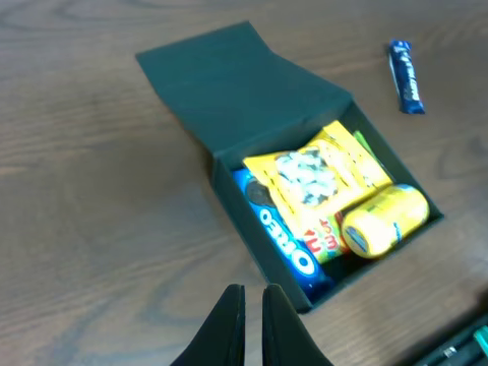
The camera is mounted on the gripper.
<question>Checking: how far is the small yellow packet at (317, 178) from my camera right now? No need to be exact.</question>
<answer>399 millimetres.</answer>
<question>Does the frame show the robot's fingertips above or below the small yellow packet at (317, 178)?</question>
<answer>In the frame, the robot's fingertips are below the small yellow packet at (317, 178).</answer>
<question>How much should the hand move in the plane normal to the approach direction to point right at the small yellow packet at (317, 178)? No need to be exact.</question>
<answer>Move 80 millimetres right and 98 millimetres down.</answer>
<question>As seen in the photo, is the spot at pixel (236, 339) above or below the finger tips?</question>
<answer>In the photo, the spot at pixel (236, 339) is below the finger tips.</answer>
